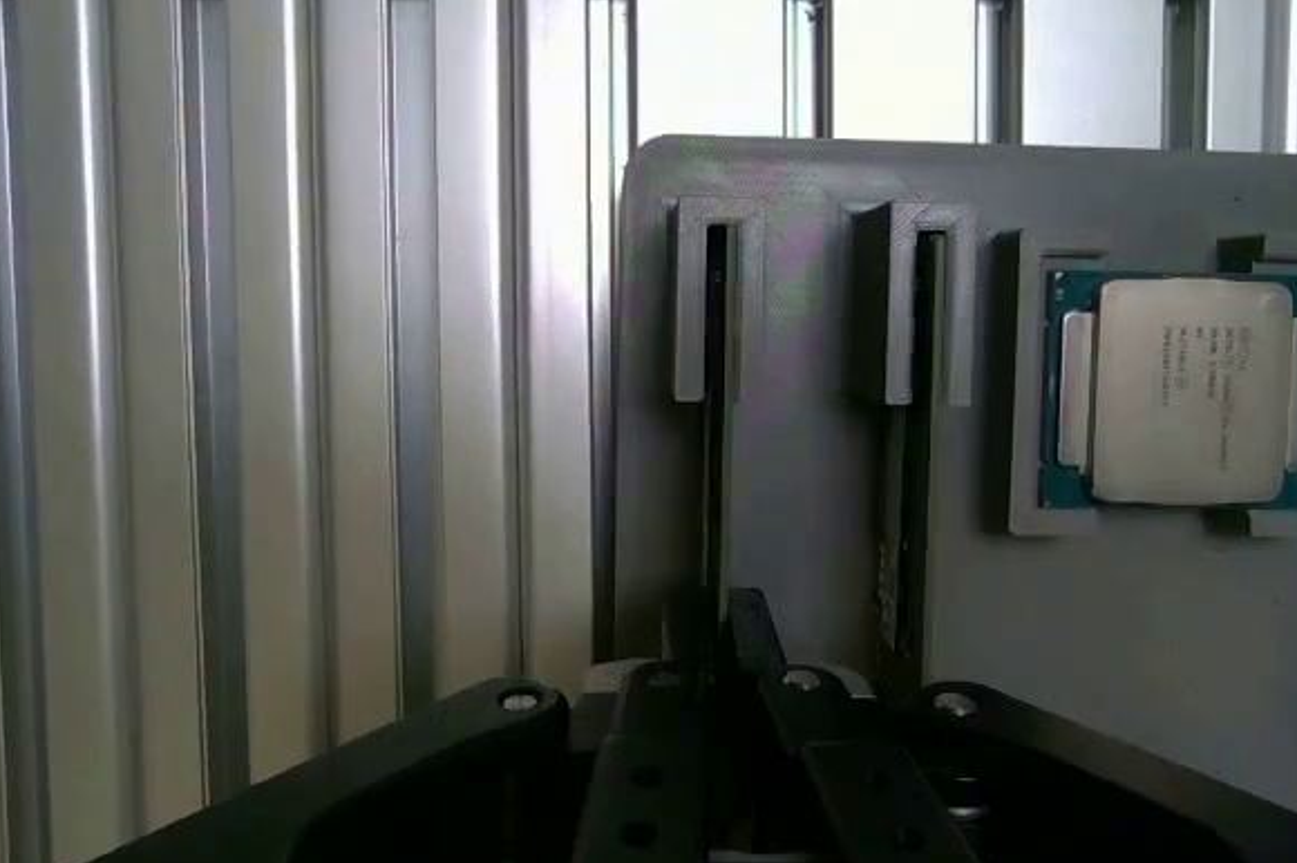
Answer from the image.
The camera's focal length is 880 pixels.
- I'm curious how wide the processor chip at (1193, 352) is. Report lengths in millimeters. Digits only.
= 37
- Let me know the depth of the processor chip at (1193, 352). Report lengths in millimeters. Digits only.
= 160
